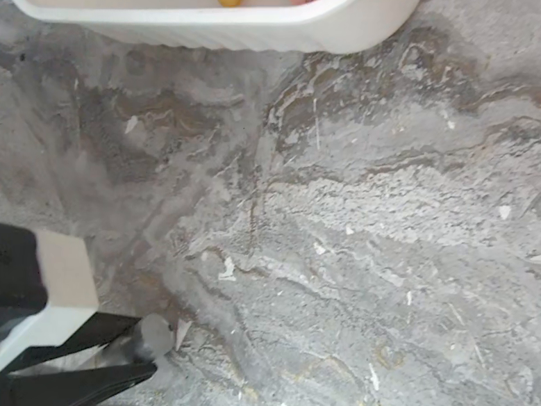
**Compute the norm of the vector from the point at (220, 112) to the point at (310, 165). In cm, please. Just the number.**
6.9

**Which of the point at (531, 207) and the point at (171, 19) is at the greater distance from the camera?**
point at (171, 19)

**Depth reading at the point at (220, 112)? In cm, please. Just the number.**
29.5

**How far back from the lens is the point at (310, 165)? In cm, please. Just the number.**
25.9

**Give me the range from the camera to the point at (309, 210). In cm, please. Just the number.**
25.7

